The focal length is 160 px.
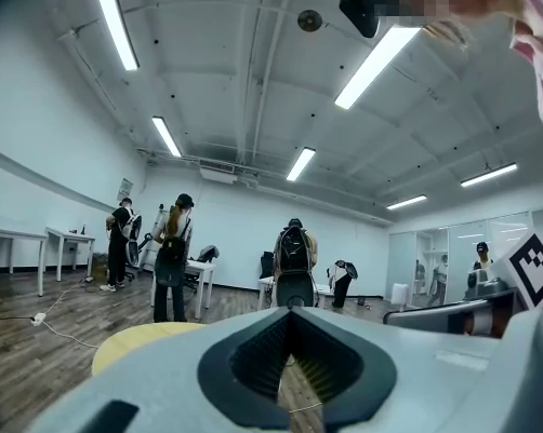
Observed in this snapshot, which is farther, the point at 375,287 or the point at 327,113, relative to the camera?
the point at 375,287

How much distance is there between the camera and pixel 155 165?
410.4cm

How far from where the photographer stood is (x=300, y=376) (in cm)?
101.7

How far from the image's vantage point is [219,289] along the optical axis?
3.54 meters

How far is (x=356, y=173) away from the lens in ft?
12.85

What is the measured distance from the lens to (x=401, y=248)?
13.482 feet

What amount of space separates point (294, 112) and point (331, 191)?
8.801 ft

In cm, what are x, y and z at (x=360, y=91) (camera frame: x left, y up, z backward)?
(-90.0, 134.5, -135.9)

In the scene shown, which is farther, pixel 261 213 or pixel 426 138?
pixel 261 213

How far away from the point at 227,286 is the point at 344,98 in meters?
4.23

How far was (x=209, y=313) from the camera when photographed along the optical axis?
215.8 cm

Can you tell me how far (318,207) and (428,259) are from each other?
3501 millimetres

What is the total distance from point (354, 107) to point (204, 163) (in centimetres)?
329.8

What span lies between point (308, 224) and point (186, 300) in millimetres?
3456

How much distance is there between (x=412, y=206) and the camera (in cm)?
409.1

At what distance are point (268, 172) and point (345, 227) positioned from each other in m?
2.81

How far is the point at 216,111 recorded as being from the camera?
266.9 cm

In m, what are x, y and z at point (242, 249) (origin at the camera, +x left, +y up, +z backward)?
(0.730, -0.841, -4.043)

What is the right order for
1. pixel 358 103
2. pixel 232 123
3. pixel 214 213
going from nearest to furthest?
pixel 358 103 < pixel 232 123 < pixel 214 213

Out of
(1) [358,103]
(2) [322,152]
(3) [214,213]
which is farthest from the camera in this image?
(3) [214,213]

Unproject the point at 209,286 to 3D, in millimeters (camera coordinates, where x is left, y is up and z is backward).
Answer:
(1031, -1131, -2451)

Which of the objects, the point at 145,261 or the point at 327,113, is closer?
the point at 327,113

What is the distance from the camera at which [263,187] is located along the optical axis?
13.307ft
